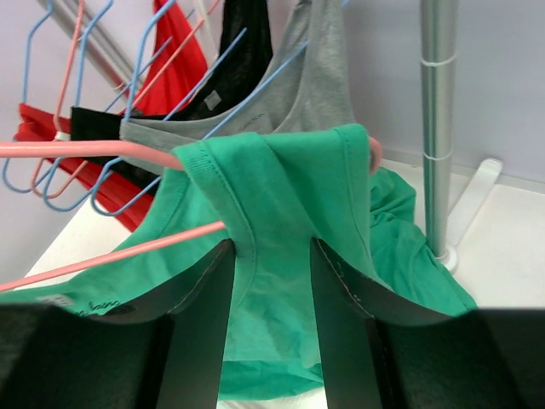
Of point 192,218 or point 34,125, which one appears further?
point 34,125

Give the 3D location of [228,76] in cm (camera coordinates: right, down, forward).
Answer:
(-5.9, -17.6, 43.9)

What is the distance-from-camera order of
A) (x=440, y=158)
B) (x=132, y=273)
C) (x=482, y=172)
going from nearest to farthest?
(x=132, y=273)
(x=440, y=158)
(x=482, y=172)

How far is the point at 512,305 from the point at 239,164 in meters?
0.463

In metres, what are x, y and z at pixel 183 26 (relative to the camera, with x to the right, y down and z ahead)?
(-0.135, -0.272, 0.494)

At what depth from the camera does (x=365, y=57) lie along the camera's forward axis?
48.2cm

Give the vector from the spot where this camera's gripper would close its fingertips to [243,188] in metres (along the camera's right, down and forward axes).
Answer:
(-0.011, -0.026, -0.015)

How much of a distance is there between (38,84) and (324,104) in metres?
0.681

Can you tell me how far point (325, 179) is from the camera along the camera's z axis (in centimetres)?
13.9

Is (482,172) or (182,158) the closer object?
(182,158)

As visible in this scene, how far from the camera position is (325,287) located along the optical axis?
11.1 cm

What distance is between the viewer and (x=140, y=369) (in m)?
0.056

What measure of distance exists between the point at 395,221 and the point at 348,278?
43.1 cm

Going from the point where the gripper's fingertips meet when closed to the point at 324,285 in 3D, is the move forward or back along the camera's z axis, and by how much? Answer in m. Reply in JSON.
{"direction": "back", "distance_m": 0.034}

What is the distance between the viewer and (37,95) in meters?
0.735

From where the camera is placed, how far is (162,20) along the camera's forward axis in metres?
0.487

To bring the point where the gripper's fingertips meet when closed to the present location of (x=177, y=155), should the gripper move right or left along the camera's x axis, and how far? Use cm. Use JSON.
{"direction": "left", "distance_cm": 3.5}

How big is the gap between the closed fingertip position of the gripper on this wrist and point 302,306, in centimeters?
5.6

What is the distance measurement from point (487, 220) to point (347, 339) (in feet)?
1.674

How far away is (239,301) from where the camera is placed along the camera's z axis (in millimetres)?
177

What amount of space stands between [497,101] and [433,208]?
210 millimetres

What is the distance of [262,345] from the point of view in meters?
0.213

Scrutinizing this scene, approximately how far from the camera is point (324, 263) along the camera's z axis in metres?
0.115

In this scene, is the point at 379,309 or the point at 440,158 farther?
the point at 440,158

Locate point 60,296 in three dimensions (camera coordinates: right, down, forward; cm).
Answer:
(-13.0, 5.3, 20.1)

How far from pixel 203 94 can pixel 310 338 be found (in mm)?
335

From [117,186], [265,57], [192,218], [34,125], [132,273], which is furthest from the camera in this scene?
[265,57]
